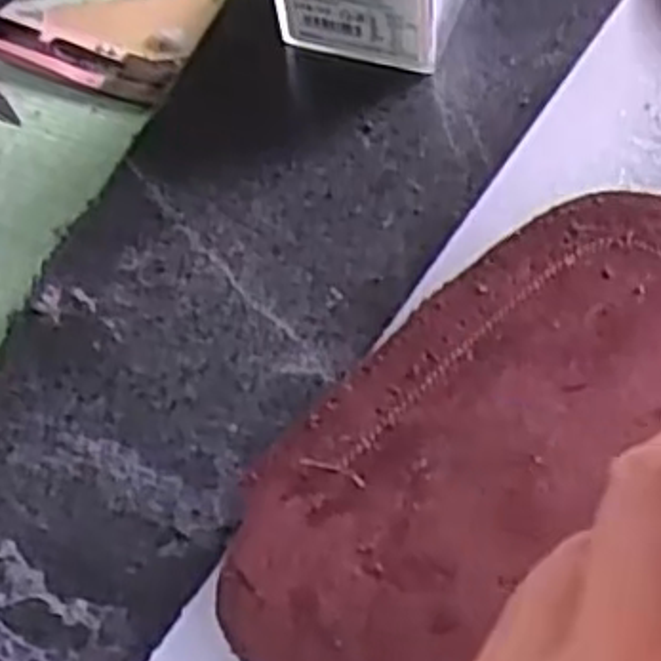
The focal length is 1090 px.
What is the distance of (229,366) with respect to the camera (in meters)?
0.309

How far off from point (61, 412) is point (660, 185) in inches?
6.85

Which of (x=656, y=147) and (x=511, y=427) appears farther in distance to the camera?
(x=656, y=147)

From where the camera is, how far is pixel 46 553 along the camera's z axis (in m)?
0.285

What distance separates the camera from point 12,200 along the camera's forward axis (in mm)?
378

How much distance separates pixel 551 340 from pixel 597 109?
0.082 meters

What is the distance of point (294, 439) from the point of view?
0.260 metres

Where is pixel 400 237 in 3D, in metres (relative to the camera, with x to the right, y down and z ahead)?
(0.021, -0.028, 0.328)

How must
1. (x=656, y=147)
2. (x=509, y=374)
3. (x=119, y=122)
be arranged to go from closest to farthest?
1. (x=509, y=374)
2. (x=656, y=147)
3. (x=119, y=122)

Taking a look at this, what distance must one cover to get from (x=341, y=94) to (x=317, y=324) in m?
0.092

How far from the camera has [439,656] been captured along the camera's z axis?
0.748 ft

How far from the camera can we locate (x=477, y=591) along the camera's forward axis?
0.235 meters

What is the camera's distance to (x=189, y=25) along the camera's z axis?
0.411 metres

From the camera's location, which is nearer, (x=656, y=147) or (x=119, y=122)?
(x=656, y=147)

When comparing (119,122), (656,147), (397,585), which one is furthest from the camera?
(119,122)

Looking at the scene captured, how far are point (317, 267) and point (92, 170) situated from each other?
4.03 inches

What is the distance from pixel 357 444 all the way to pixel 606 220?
0.090m

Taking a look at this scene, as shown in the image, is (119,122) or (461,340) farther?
(119,122)

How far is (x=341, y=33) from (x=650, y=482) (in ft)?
0.756

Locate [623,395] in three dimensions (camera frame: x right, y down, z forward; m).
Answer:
(0.070, 0.016, 0.256)

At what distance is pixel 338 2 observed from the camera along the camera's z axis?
0.348 metres

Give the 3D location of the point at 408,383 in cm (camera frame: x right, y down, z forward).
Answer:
(1.9, 1.3, 26.4)

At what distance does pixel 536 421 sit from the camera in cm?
25.4
